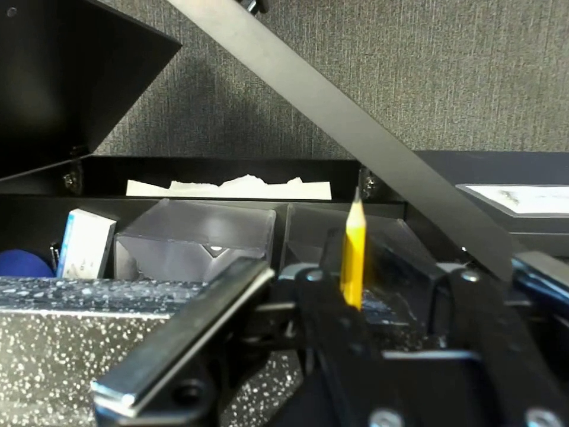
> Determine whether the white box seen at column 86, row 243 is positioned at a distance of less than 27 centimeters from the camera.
no
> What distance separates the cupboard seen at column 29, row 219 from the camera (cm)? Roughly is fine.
59 centimeters.
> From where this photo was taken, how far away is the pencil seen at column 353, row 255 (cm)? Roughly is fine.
Depth: 14 centimeters.
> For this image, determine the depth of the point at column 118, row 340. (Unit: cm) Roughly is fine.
It's roughly 19 centimeters from the lens.
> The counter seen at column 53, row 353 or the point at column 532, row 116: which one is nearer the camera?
I'd say the counter seen at column 53, row 353.
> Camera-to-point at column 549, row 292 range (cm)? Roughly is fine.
The camera is 11 centimeters from the point at column 549, row 292.
